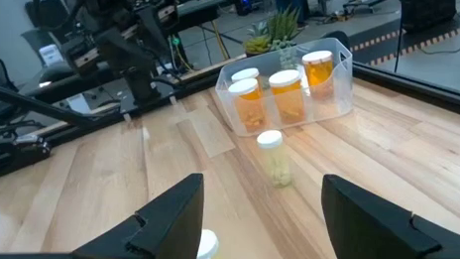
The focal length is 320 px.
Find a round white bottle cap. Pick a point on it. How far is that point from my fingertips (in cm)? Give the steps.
Where the fingertips would meet: pixel (267, 184), depth ≈ 10.9 cm
Round white bottle cap: pixel (242, 87), depth ≈ 47.9 cm
Ahead = object depth - fingertip depth = 47.9 - 10.9 = 37.0 cm
Right of the fingertips ≈ -0.2 cm
Down from the fingertips ≈ -8.2 cm
Straight-line distance = √(ahead² + right² + down²) = √(37.0² + (-0.2)² + (-8.2)²) = 37.9 cm
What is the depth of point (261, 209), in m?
0.343
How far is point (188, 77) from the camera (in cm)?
79.1
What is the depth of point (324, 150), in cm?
40.5
